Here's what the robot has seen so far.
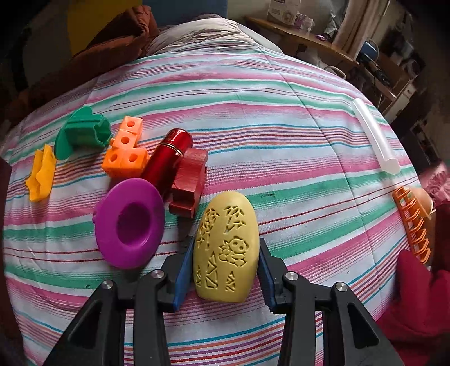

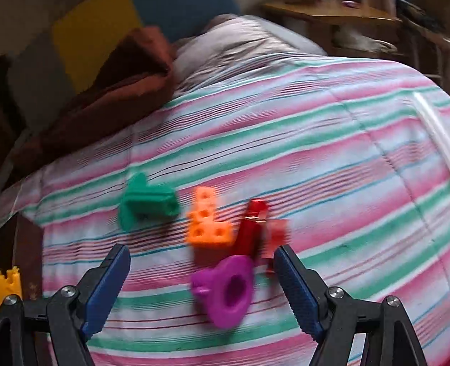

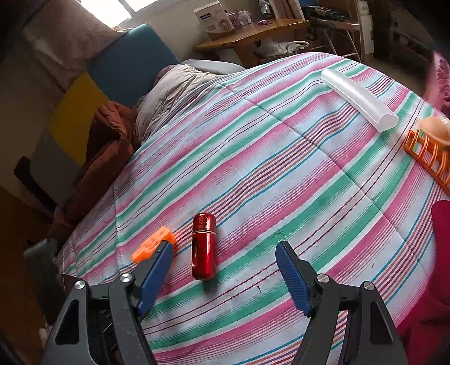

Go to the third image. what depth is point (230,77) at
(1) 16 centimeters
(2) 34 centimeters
(2)
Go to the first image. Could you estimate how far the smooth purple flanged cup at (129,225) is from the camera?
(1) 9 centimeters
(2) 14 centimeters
(1)
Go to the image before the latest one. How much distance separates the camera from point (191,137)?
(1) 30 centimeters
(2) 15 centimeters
(1)
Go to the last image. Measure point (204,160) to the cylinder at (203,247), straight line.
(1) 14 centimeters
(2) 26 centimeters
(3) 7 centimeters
(1)
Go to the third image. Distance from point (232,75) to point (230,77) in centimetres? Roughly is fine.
1 centimeter
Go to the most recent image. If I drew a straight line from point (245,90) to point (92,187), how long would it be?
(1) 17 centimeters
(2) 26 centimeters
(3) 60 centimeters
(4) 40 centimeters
(4)
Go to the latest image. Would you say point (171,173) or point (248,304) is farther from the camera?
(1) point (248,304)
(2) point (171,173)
(2)
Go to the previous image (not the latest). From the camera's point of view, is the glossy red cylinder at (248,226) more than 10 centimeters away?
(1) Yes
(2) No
(1)
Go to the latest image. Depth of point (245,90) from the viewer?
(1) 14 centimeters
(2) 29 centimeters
(2)
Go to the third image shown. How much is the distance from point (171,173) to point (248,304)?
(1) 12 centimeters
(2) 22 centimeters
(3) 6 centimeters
(2)
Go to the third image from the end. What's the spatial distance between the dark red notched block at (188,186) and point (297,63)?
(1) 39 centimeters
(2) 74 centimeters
(1)
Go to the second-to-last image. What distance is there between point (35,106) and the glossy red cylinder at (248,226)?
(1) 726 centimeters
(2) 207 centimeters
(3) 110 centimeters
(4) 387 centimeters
(3)
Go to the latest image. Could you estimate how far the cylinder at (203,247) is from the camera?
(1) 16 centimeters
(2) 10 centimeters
(1)
